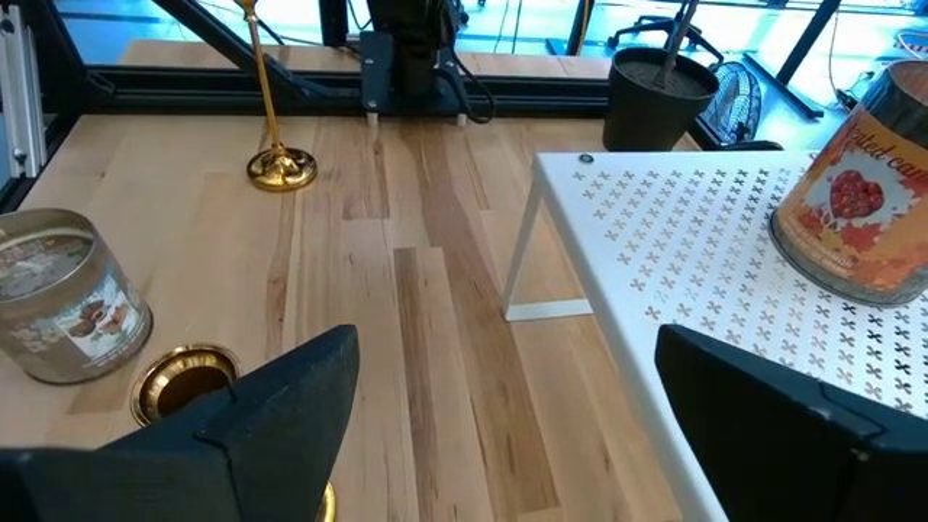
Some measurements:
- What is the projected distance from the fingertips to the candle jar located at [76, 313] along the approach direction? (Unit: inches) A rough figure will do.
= 6
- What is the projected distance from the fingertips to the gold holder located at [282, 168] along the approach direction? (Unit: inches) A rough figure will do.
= 14
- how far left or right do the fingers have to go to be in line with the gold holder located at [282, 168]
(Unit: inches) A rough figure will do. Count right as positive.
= -8
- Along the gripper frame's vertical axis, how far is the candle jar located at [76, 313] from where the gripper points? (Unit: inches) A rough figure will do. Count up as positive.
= -3
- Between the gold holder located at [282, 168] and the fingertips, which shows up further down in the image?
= the fingertips
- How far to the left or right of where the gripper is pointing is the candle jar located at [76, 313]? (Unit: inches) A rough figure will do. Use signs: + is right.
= -10
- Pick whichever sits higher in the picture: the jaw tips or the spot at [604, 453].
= the jaw tips
